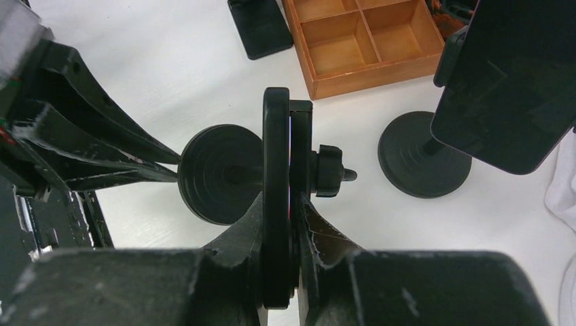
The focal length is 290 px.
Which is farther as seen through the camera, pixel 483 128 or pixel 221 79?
pixel 221 79

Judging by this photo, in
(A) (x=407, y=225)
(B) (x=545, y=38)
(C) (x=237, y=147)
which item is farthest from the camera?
(A) (x=407, y=225)

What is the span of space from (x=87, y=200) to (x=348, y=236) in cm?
32.9

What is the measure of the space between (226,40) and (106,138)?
10.92 inches

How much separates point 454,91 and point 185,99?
1.085 ft

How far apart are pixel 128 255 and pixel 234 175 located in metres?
0.282

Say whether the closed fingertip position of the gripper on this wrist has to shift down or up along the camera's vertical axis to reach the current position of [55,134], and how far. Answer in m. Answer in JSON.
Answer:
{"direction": "up", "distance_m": 0.033}

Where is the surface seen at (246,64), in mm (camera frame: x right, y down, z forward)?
(-57, -143, 418)

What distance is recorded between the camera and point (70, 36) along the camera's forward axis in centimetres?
44.3

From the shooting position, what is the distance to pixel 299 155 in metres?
0.134

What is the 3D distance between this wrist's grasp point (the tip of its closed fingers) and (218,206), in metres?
0.176

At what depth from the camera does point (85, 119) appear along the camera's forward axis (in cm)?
19.6

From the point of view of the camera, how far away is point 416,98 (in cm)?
39.4

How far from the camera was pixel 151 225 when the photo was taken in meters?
0.357

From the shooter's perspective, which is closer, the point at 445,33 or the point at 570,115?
the point at 570,115

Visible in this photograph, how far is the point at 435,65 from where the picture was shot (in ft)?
1.248

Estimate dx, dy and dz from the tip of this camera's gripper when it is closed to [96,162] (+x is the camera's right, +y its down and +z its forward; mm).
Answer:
(-126, -18, 46)

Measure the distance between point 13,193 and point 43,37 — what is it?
0.310 metres

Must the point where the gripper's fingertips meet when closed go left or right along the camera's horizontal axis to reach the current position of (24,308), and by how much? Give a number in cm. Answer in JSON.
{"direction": "left", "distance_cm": 2.6}

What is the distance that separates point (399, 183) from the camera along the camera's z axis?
35.1 cm

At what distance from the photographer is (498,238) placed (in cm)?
33.9

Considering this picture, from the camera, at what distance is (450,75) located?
0.628 feet

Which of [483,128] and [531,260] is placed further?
[531,260]

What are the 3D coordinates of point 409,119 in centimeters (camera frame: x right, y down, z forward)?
(15.6, -5.7, 37.1)

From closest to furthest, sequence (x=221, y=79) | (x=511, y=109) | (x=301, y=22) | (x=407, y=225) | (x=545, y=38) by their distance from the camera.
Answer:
(x=545, y=38) → (x=511, y=109) → (x=407, y=225) → (x=301, y=22) → (x=221, y=79)

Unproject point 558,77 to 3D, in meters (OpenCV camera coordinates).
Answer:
(0.143, -0.046, 0.153)

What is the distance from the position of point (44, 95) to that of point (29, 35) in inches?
1.27
